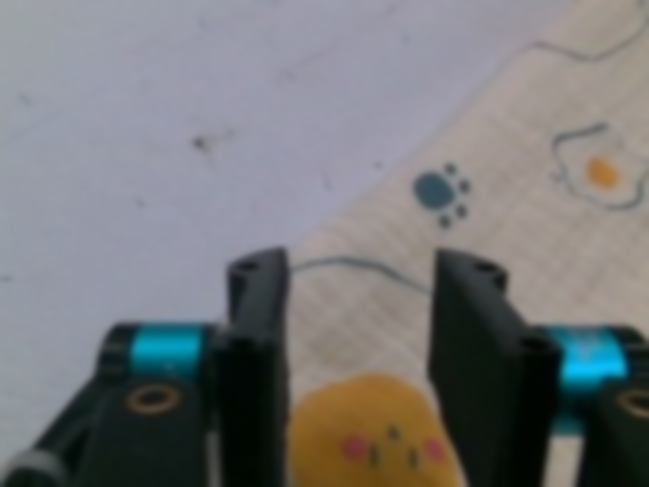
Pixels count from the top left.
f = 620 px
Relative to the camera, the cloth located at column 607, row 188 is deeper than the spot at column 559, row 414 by 10.4 cm.
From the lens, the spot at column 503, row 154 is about 17.8 cm away.
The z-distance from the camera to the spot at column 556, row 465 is 11.6 cm.
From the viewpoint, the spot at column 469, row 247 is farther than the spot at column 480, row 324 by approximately 7.8 cm.
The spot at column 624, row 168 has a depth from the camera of 18.5 cm.
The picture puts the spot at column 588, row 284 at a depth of 16.3 cm.
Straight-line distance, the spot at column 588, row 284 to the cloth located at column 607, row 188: 3.4 cm.
